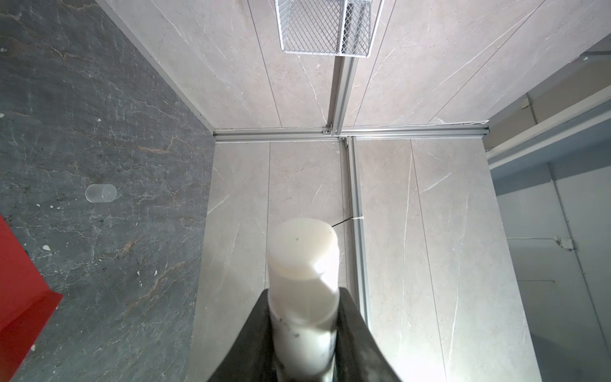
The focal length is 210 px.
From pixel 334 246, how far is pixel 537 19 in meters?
0.63

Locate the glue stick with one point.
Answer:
(304, 258)

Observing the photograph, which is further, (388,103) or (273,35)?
(388,103)

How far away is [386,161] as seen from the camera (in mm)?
748

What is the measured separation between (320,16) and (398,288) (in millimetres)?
672

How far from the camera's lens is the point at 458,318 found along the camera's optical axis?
0.61 metres

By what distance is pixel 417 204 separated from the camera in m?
0.70

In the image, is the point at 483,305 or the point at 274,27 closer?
the point at 274,27

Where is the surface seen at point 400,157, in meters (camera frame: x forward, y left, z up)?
(0.750, -0.334, 0.076)

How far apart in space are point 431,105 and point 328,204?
1.385 feet

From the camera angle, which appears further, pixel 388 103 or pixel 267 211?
pixel 267 211

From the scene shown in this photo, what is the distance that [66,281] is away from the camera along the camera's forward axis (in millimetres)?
283

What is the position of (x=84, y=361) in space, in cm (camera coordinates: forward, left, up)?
(30.3, 31.3, -24.0)

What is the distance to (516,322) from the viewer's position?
1.973 feet

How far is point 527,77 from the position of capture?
0.55 m

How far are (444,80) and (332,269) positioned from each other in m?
0.65

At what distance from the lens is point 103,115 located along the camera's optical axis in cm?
33.6

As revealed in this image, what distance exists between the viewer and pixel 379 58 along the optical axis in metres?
0.48

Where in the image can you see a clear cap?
[100, 193]
